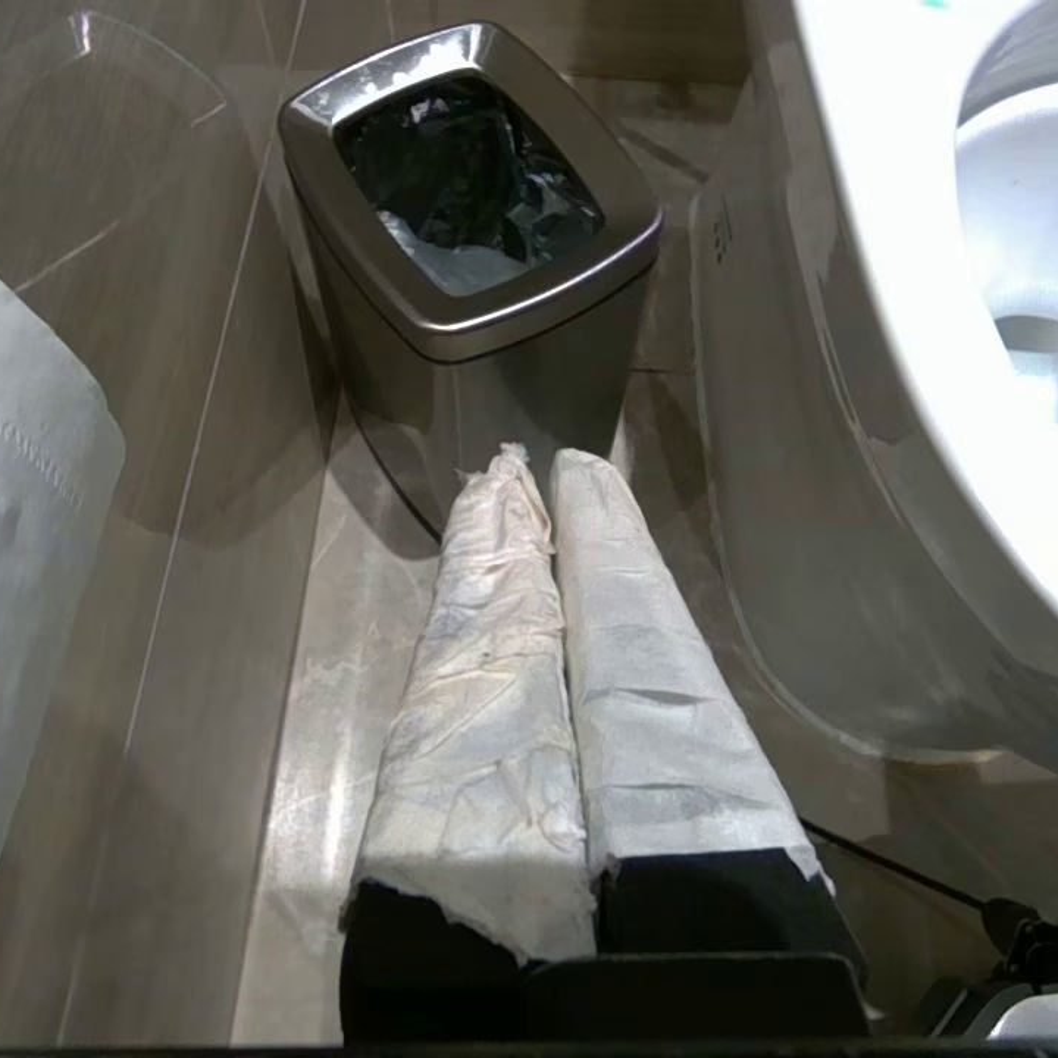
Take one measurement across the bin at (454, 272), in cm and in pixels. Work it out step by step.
Real size ~ 22.0 cm
Opposite edges: (327, 319), (654, 199)
Size in pixels = sqrt((654 - 327)**2 + (319 - 199)**2) = 348 px
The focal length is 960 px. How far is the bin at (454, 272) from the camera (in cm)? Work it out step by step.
Distance = focal length * real size / size in pixels = 960 * 22.0 / 348 = 60.7 cm
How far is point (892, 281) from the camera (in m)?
0.371
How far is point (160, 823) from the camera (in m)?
0.487
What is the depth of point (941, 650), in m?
0.415
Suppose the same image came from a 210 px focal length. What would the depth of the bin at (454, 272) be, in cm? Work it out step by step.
Distance = focal length * real size / size in pixels = 210 * 22.0 / 348 = 13.3 cm
